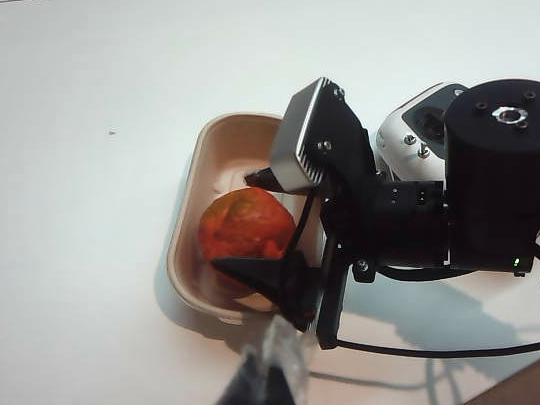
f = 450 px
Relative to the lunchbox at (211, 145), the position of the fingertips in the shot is lower.
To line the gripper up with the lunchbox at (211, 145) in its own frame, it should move 8 centimetres to the left and 8 centimetres down.
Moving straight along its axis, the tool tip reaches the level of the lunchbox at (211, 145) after 31 centimetres.
